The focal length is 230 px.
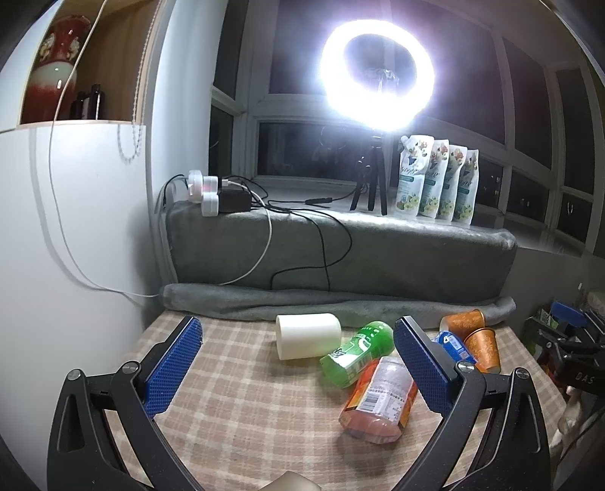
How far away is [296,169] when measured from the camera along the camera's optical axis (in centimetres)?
115.5

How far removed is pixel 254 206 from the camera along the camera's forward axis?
456 millimetres

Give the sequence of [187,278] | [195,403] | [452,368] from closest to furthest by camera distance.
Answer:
[452,368] → [195,403] → [187,278]

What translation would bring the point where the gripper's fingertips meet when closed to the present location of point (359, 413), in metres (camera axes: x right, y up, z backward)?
(0.066, -0.140, -0.069)

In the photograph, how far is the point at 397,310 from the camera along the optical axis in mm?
420

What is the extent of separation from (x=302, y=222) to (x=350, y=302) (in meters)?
0.180

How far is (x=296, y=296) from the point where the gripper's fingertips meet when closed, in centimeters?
32.3

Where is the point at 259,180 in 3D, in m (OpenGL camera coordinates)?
(-0.197, 0.363, -1.153)

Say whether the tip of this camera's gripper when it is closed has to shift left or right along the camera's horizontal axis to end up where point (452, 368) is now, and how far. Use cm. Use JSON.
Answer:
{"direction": "right", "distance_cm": 5.5}

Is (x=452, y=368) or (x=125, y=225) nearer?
(x=452, y=368)

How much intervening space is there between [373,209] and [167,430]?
572 millimetres

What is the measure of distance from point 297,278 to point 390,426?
32.4cm

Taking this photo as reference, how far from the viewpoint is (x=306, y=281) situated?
1.509 feet

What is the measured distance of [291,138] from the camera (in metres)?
1.095

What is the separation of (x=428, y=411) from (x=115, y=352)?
557mm

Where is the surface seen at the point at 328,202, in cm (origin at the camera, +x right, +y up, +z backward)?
(7.4, 11.6, -54.8)

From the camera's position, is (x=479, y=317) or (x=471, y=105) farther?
(x=471, y=105)

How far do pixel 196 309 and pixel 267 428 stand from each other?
27.9 centimetres

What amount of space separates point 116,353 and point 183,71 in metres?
0.679

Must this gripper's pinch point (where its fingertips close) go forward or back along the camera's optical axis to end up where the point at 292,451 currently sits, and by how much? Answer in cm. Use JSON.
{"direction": "forward", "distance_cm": 7.1}

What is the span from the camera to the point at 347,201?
22.81 inches

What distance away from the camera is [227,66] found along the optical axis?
0.801m

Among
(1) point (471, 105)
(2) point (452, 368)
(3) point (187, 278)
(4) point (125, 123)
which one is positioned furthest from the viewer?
(1) point (471, 105)

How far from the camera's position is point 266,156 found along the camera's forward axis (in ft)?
3.739

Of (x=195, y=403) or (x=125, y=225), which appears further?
(x=125, y=225)

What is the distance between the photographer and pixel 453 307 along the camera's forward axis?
0.407 meters

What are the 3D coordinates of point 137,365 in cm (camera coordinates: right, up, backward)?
(-6.0, -4.2, -6.3)
